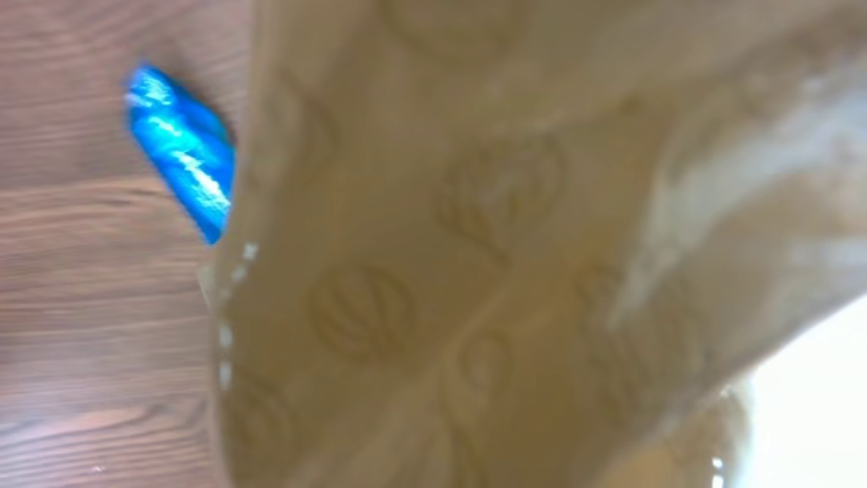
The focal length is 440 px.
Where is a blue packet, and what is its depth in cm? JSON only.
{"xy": [179, 130], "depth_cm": 22.2}
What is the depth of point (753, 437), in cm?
35.2
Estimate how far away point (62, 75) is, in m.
0.252
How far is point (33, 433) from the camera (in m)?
0.317
